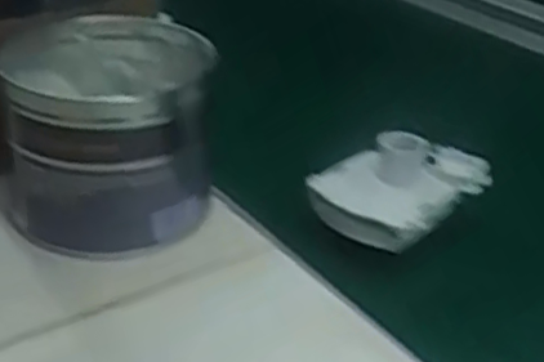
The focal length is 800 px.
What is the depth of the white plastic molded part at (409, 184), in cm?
50.4
